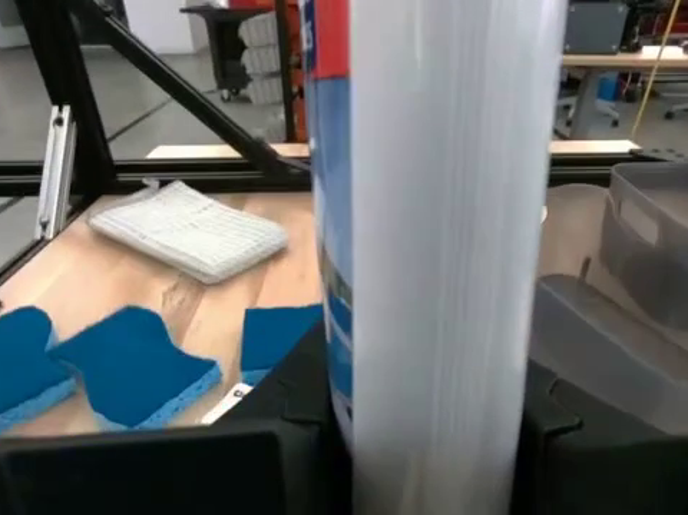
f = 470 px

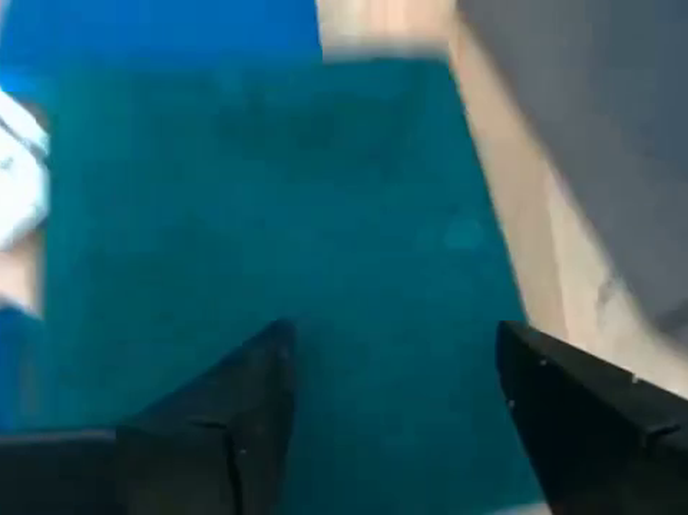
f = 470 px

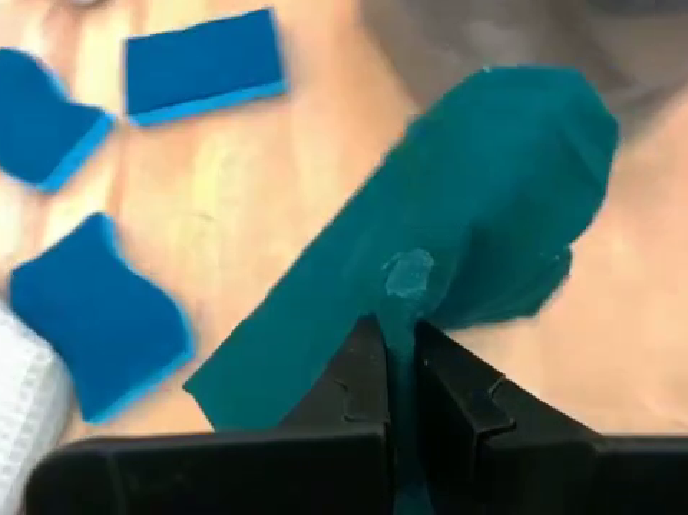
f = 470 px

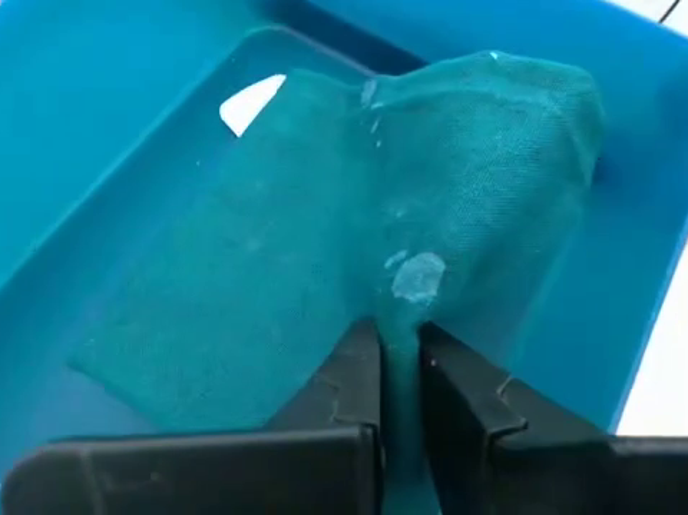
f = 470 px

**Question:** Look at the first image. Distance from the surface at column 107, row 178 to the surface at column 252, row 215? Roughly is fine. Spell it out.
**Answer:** twenty centimetres

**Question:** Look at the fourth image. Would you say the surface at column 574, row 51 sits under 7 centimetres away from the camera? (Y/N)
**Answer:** N

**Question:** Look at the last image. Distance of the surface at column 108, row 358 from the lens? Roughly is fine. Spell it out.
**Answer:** sixteen centimetres

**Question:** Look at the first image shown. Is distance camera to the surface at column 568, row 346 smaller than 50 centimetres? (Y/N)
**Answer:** Y

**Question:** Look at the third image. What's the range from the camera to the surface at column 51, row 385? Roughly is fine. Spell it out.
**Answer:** twenty-four centimetres

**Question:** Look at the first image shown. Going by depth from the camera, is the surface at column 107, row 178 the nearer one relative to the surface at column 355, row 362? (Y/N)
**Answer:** N

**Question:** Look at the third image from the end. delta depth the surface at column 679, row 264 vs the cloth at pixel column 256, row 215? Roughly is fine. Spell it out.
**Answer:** three centimetres

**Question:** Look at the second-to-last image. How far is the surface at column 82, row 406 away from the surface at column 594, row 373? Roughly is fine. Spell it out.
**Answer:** twenty-six centimetres

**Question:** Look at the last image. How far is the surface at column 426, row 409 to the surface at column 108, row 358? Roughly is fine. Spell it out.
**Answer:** twelve centimetres

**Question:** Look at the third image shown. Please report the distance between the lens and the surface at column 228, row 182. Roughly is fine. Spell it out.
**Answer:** twenty-nine centimetres

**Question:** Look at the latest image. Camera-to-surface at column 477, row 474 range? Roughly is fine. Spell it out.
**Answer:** six centimetres

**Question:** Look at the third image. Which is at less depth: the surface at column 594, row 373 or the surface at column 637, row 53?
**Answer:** the surface at column 594, row 373

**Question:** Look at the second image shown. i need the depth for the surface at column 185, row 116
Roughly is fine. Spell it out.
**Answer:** twelve centimetres

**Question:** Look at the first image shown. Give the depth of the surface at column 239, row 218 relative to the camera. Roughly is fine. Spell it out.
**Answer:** forty-six centimetres

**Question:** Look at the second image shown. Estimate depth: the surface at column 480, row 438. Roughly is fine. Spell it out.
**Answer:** ten centimetres

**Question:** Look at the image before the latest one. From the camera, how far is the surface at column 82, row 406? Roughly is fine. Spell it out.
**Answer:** twenty-three centimetres

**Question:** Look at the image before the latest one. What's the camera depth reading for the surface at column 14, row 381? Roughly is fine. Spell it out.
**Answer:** twenty-three centimetres

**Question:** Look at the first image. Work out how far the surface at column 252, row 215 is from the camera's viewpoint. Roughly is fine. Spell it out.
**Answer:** fifty-one centimetres

